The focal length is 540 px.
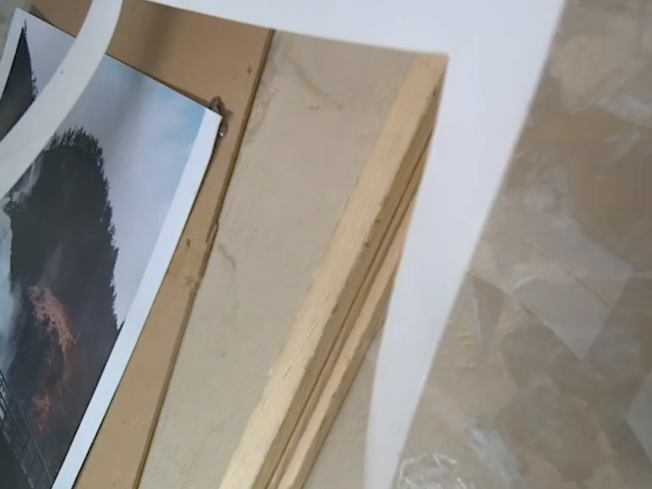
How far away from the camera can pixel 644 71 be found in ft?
0.489

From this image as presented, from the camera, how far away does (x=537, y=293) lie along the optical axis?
155 millimetres

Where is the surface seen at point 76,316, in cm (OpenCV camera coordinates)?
(-14.0, 3.9, 31.4)

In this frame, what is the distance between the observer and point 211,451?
0.228m

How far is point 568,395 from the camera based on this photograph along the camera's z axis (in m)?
0.144

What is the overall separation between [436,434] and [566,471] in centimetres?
4.0

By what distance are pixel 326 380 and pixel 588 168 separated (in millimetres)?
108

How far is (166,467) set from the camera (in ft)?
0.805

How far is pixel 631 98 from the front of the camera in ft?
0.492

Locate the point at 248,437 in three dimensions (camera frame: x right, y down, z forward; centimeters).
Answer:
(-2.7, 6.5, 19.1)

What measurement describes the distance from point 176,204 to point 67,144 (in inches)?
5.33

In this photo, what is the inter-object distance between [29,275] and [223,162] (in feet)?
0.611

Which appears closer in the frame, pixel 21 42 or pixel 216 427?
pixel 216 427

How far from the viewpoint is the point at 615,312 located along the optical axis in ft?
0.461

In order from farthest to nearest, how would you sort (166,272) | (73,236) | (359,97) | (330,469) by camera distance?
(73,236)
(166,272)
(359,97)
(330,469)

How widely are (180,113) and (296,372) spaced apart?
0.517 ft

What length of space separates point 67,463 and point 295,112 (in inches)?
8.32

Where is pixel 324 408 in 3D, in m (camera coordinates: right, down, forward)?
(0.000, 0.055, 0.190)

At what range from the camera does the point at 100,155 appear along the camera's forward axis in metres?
0.333

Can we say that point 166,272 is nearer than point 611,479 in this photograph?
No

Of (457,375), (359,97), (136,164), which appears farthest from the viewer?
(136,164)

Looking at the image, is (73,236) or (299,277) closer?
(299,277)

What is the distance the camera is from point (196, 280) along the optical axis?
25.5cm
